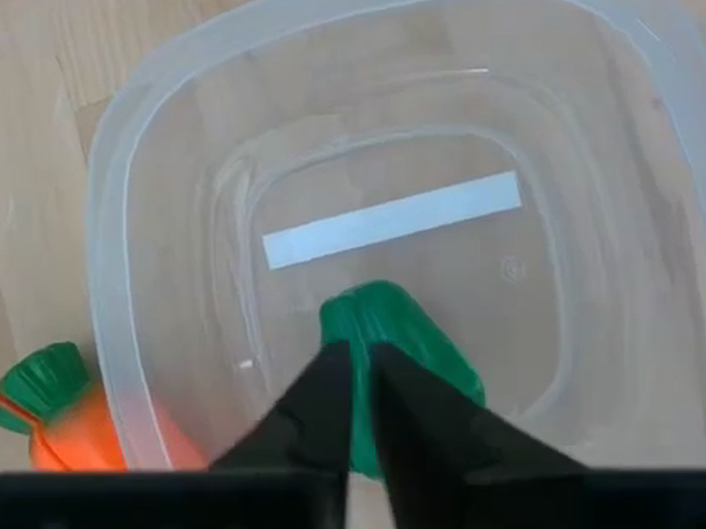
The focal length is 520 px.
the surface at (400, 16) z-depth	18.3 cm.
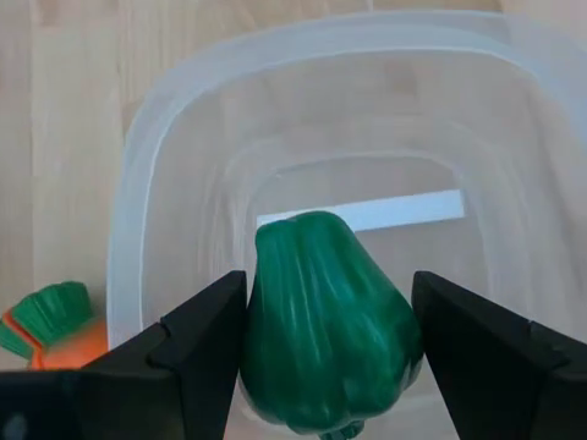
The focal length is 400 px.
the surface at (33, 269) z-depth	18.2 cm.
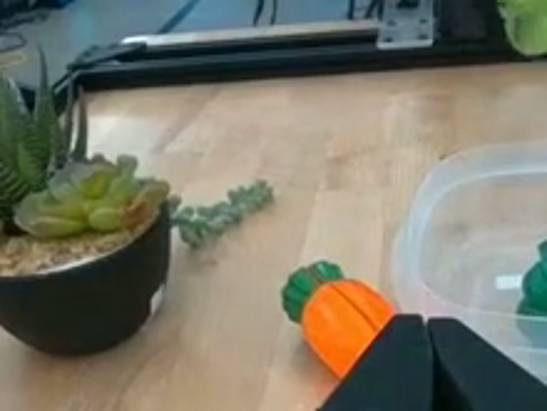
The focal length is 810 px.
the surface at (128, 100) z-depth	75.6 cm.
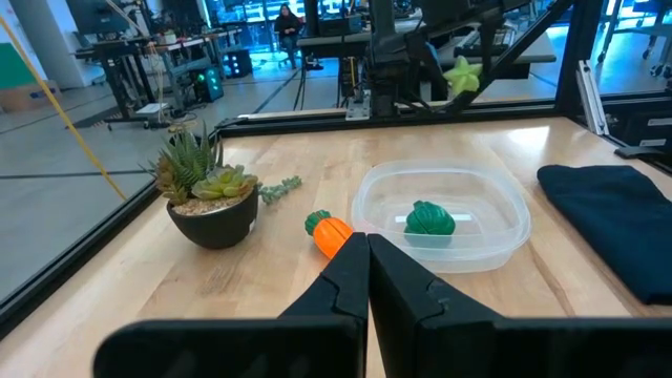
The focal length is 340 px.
the surface at (40, 339) z-depth	30.2 cm.
